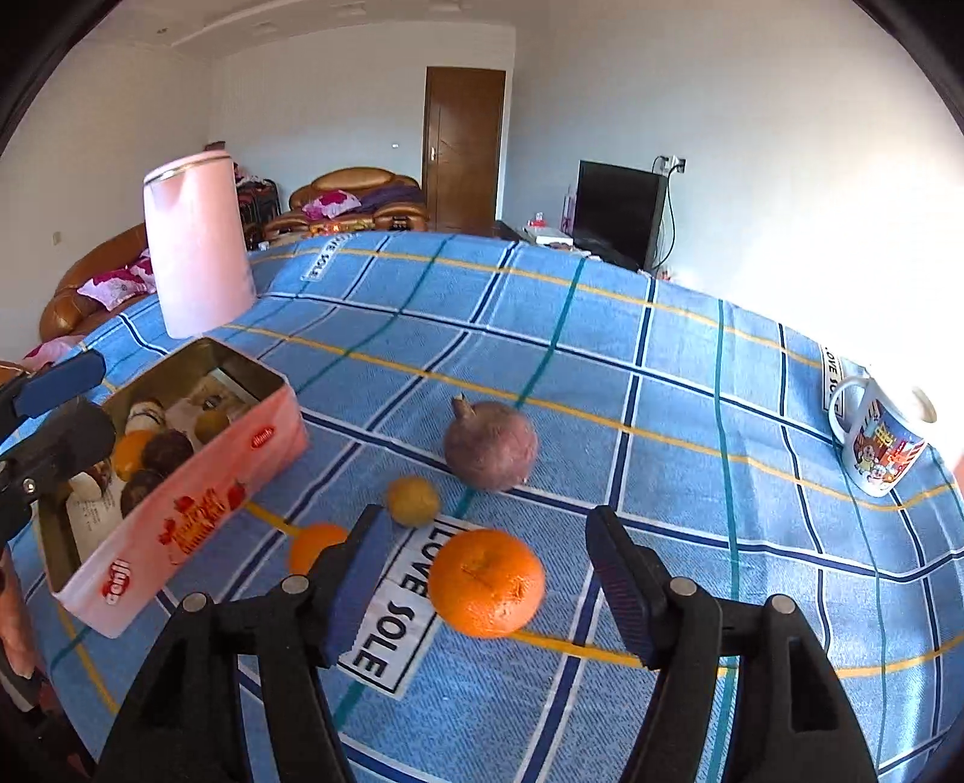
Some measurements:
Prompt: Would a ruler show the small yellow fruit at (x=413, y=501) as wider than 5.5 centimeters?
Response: no

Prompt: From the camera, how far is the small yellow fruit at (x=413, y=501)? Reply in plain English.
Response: Close to 17.2 centimeters.

